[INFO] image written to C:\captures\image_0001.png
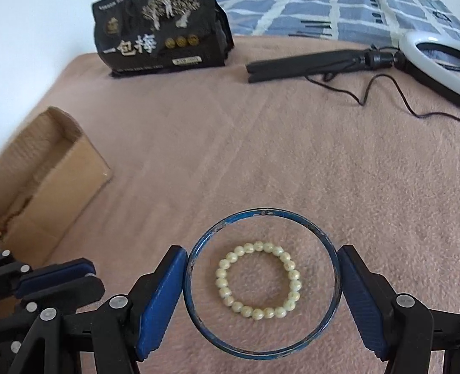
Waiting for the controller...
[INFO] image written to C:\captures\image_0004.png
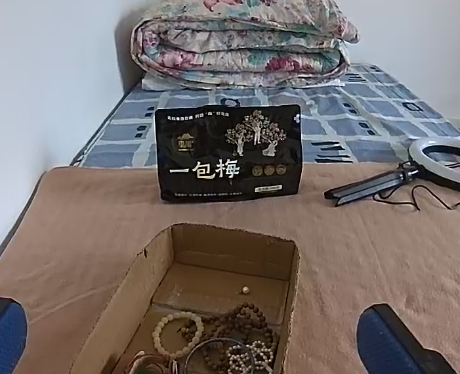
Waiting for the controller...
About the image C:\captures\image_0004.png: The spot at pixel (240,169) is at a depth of 64.4 centimeters.
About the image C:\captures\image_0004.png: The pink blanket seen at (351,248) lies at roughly 54.8 centimeters from the camera.
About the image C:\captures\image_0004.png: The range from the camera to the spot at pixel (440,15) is 159.2 centimeters.
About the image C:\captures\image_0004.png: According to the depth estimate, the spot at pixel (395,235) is 57.1 centimeters from the camera.
